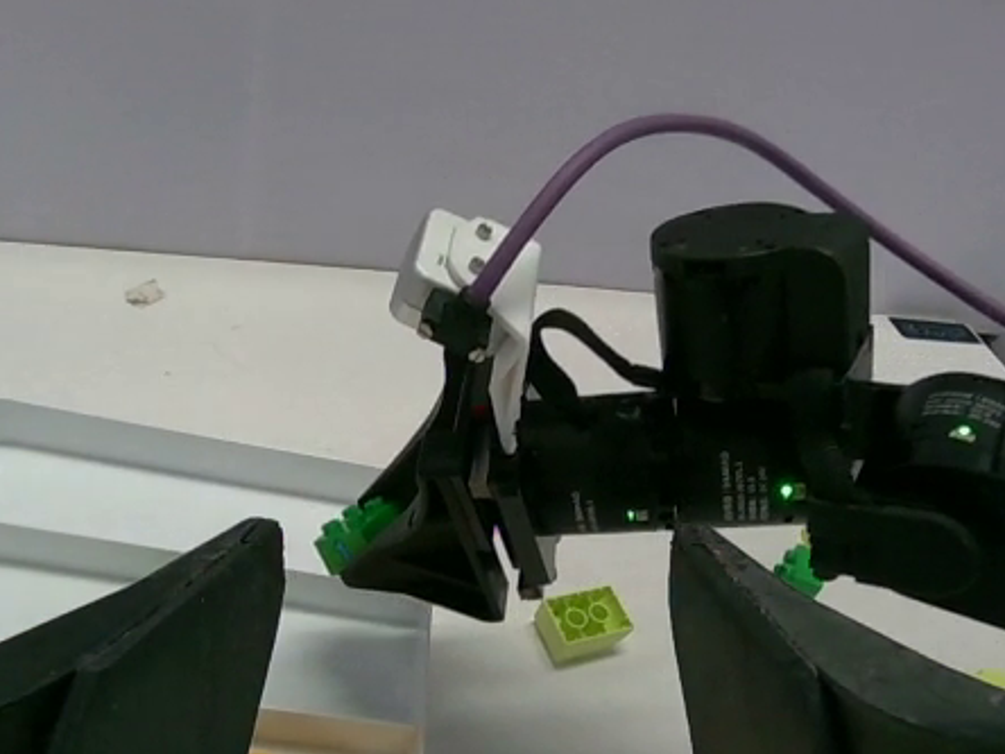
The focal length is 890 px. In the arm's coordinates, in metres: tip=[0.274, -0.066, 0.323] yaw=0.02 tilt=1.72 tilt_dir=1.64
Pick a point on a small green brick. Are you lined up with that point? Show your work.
Small green brick: pixel (578, 626)
Where the gripper would land if lowered straight down: below the picture
Offset right in the picture ≈ 0.132 m
Offset up in the picture ≈ 0.215 m
Picture right, in the arm's axes = (cos(yaw), sin(yaw)) = (cos(0.02), sin(0.02)) = (1.000, 0.020)
Picture up, in the arm's axes = (-sin(yaw), cos(yaw)) = (-0.020, 1.000)
Move = offset right × picture right + offset up × picture up = 0.132 × (1.000, 0.020) + 0.215 × (-0.020, 1.000) = (0.128, 0.218) m
Target = tip + move = (0.274, -0.066) + (0.128, 0.218) = (0.402, 0.152) m
Length of the move = √(0.128² + 0.218²) = 0.253 m
Lined up (within 0.02 m)? 0.253 ≥ 0.02, so no
